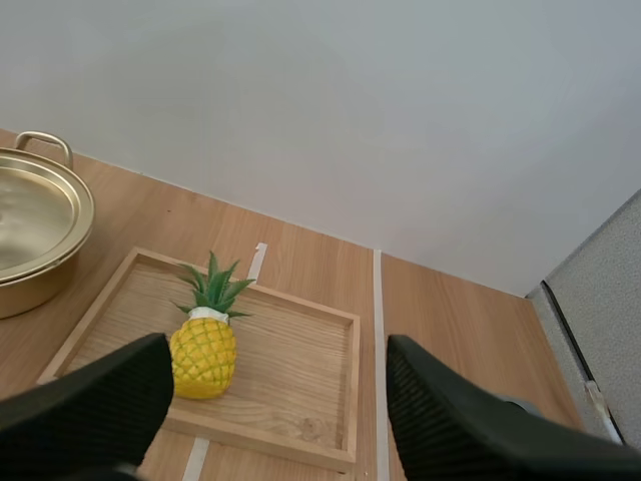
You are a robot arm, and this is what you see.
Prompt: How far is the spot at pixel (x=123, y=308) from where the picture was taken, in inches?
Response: 14.7 in

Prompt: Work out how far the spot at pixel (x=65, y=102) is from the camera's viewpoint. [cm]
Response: 47.2 cm

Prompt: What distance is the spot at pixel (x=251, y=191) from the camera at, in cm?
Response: 53.2 cm

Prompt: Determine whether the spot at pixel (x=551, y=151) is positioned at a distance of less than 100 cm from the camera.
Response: yep

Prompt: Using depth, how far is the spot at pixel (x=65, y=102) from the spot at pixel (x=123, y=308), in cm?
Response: 28.4 cm

